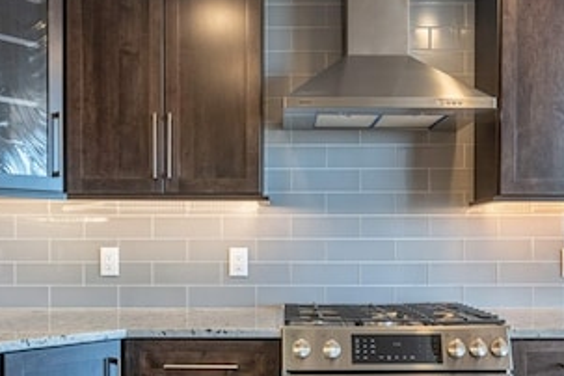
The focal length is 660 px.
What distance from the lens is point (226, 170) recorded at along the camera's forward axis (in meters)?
2.42

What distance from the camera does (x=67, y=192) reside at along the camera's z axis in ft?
7.92

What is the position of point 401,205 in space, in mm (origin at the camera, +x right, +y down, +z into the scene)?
(494, 78, 2728)

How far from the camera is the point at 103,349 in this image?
2.08 meters

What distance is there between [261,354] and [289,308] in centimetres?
47

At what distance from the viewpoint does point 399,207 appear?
8.95 feet

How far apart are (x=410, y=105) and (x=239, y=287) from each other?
3.36 feet

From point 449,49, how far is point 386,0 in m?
0.38

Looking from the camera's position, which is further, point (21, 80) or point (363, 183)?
point (363, 183)

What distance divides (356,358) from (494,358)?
1.45 ft

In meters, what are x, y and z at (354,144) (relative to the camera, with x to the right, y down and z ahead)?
(0.30, -0.17, 2.74)

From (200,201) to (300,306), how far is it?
1.94 ft

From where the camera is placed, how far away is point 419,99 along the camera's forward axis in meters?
2.27

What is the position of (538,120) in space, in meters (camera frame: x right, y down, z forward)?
(0.93, -0.24, 2.42)

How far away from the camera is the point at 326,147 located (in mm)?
2741

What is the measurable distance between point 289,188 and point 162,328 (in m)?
0.86

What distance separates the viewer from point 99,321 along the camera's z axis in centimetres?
230

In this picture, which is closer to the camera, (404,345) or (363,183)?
(404,345)

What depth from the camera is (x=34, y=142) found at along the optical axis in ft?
7.68

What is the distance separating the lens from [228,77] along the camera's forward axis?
2.44 meters

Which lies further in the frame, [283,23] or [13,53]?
[283,23]
